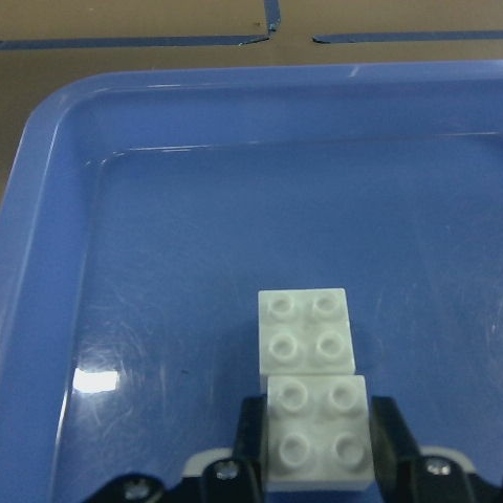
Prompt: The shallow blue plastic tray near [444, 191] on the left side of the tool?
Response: No.

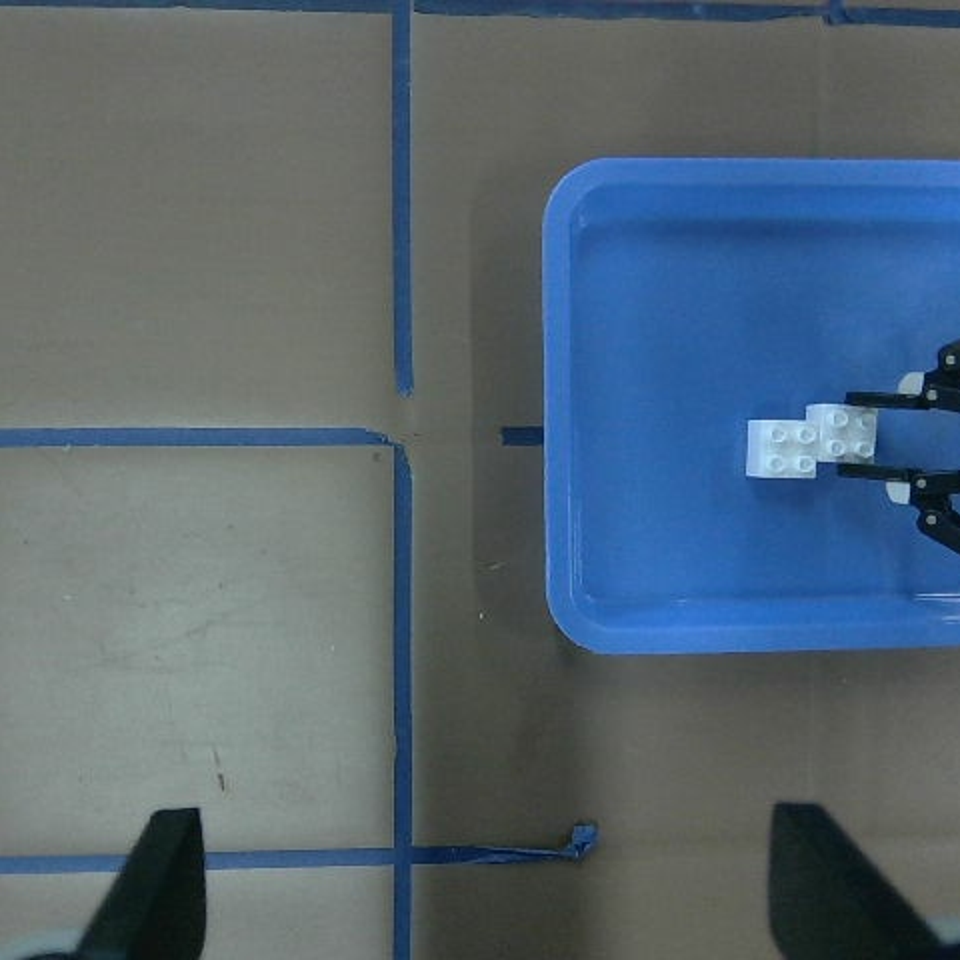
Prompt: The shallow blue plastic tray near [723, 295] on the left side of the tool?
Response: No.

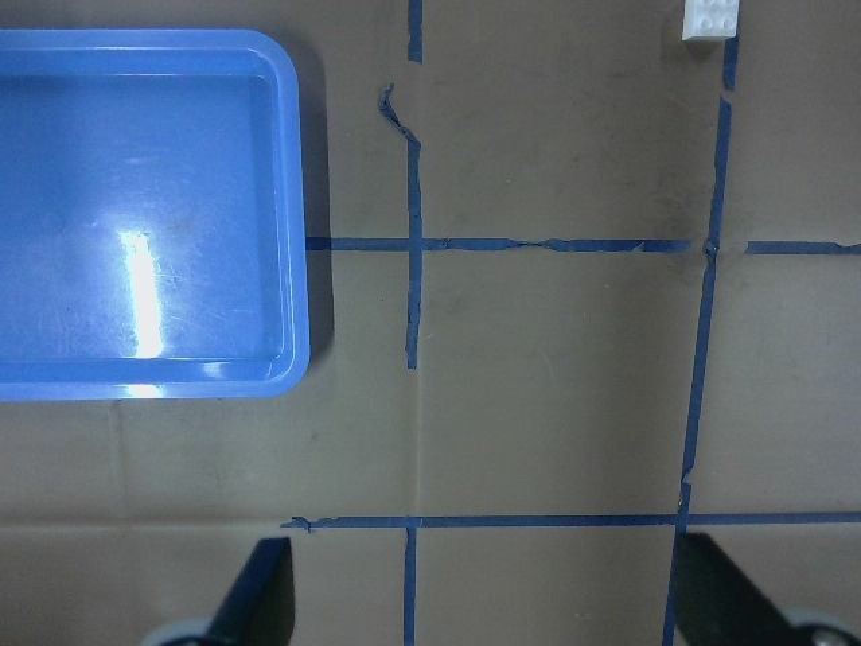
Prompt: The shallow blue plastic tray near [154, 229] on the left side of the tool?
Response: Yes.

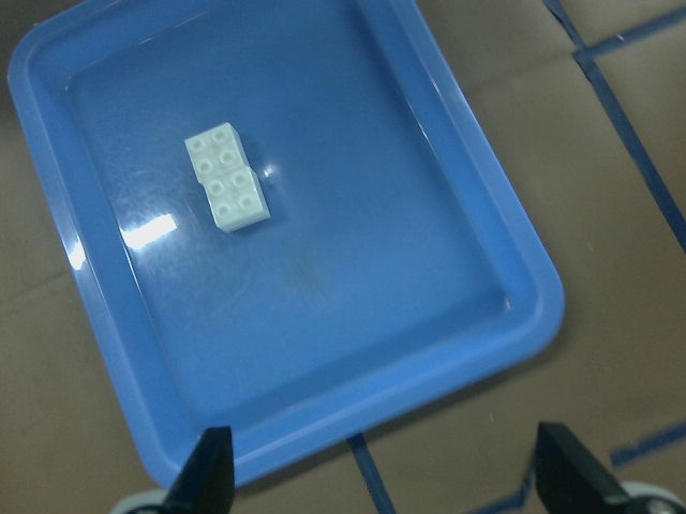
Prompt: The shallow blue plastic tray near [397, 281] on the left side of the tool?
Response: No.

